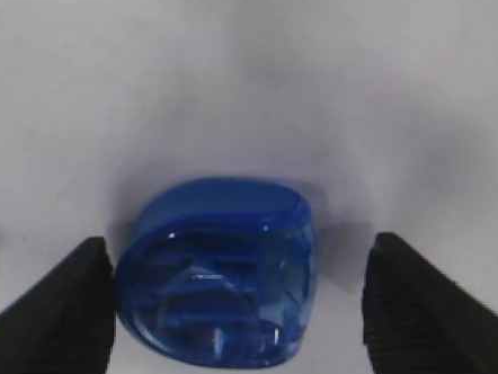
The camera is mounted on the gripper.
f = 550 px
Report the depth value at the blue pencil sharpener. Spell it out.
eleven centimetres
